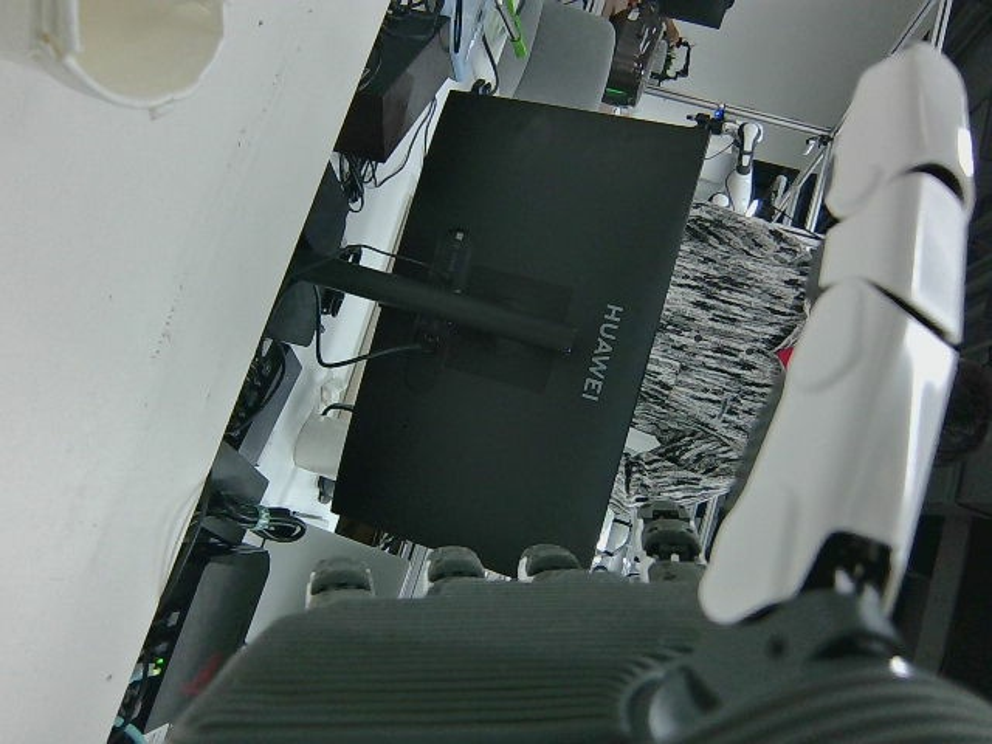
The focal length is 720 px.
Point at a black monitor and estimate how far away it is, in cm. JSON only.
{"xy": [546, 223], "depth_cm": 81.0}
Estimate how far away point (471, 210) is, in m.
0.837
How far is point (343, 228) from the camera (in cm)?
88.4
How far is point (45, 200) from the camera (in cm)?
36.8
